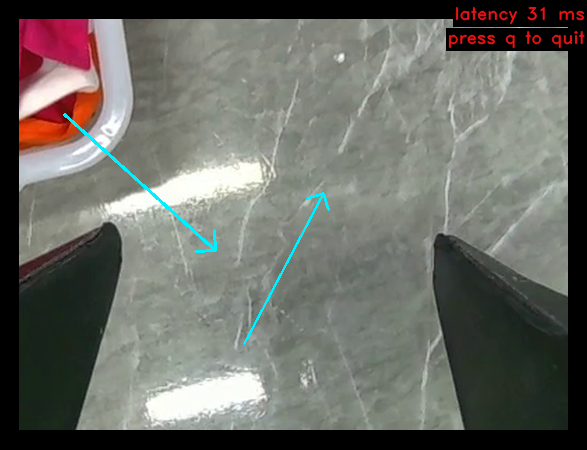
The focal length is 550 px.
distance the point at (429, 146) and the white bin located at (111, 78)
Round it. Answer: ~9 inches
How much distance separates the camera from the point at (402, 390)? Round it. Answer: ~15 inches
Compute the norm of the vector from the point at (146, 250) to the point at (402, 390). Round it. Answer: ~8 inches
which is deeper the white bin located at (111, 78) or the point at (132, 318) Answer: the point at (132, 318)
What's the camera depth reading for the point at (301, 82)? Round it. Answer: ~15 inches
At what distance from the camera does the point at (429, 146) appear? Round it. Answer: ~15 inches
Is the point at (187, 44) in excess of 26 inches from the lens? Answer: no
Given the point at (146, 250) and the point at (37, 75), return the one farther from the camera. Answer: the point at (146, 250)
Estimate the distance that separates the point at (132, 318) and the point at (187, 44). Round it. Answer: ~7 inches
